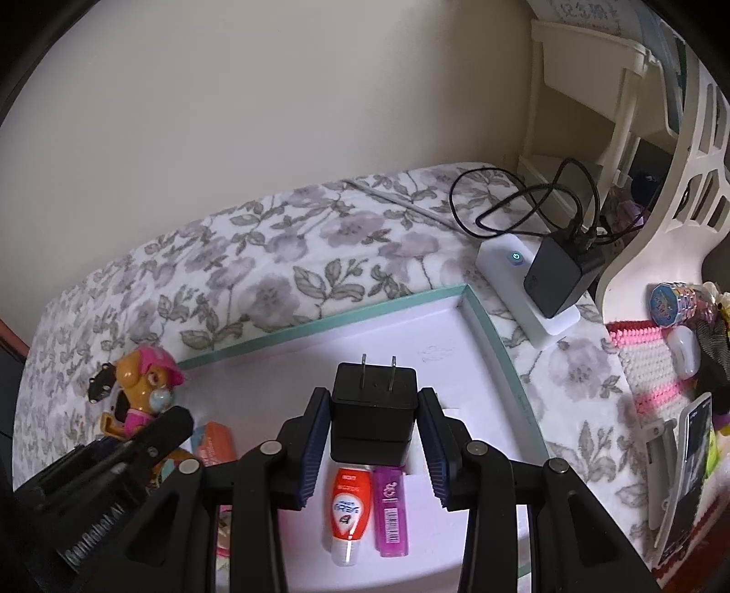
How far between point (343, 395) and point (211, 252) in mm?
331

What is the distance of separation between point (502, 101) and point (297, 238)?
1.281 ft

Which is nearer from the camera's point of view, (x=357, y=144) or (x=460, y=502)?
(x=460, y=502)

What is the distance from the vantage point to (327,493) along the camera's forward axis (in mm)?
174

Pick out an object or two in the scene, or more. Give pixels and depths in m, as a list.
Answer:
- plain wall [273, 113]: 0.298 m
- white power strip [516, 273]: 0.225 m
- black adapter [559, 278]: 0.167 m
- floral bedspread [282, 255]: 0.308 m
- black plug [372, 420]: 0.114 m
- tray [484, 315]: 0.208 m

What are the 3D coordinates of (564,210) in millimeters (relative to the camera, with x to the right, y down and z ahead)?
(274, -157, 304)

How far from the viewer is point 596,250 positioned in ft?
0.48

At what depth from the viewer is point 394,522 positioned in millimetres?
150

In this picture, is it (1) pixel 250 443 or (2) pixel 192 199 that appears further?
(2) pixel 192 199

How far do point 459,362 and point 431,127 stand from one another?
0.36 m

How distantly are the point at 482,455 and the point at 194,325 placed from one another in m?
0.31

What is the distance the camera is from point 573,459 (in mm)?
160

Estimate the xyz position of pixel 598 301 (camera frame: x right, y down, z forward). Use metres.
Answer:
(0.246, -0.022, 0.229)

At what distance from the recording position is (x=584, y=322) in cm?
22.0

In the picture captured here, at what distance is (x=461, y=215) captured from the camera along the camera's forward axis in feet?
1.02

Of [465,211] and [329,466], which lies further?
[465,211]

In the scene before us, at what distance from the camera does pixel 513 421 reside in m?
0.18

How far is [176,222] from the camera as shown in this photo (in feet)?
1.27
